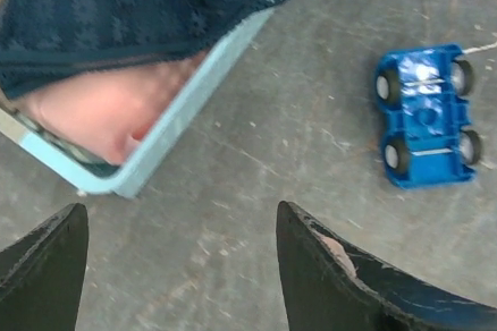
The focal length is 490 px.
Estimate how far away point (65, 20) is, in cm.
27.9
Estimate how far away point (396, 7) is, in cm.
38.9
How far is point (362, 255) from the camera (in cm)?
10.0
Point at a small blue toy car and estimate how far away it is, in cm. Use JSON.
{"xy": [430, 147], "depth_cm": 33.5}
